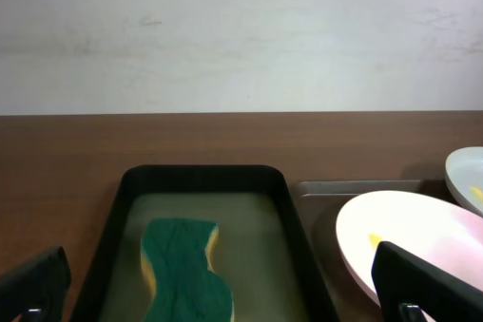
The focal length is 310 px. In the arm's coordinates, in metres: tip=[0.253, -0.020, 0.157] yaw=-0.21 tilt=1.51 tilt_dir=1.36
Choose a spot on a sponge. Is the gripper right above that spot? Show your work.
Sponge: pixel (189, 290)
Going straight down, the gripper lands: below the image
Error right in the image ≈ -0.019 m
Error up in the image ≈ 0.090 m
Image right, in the arm's axes = (cos(yaw), sin(yaw)) = (cos(-0.21), sin(-0.21)) = (0.978, -0.208)
Image up, in the arm's axes = (-sin(yaw), cos(yaw)) = (0.208, 0.978)
Move = error right × image right + error up × image up = -0.019 × (0.978, -0.208) + 0.090 × (0.208, 0.978) = (0.000, 0.092) m
New position = tip + move = (0.253, -0.020) + (0.000, 0.092) = (0.253, 0.072) m
Length of the move = √(0.000² + 0.092²) = 0.092 m
Lined up (within 0.02 m)? 0.092 ≥ 0.02, so no
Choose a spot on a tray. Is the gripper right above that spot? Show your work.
Tray: pixel (265, 264)
Going straight down, the gripper lands: below the image
Error right in the image ≈ 0.049 m
Error up in the image ≈ 0.140 m
Image right, in the arm's axes = (cos(yaw), sin(yaw)) = (cos(-0.21), sin(-0.21)) = (0.978, -0.208)
Image up, in the arm's axes = (-sin(yaw), cos(yaw)) = (0.208, 0.978)
Move = error right × image right + error up × image up = 0.049 × (0.978, -0.208) + 0.140 × (0.208, 0.978) = (0.077, 0.127) m
New position = tip + move = (0.253, -0.020) + (0.077, 0.127) = (0.330, 0.107) m
Length of the move = √(0.077² + 0.127²) = 0.149 m
Lined up (within 0.02 m)? 0.149 ≥ 0.02, so no
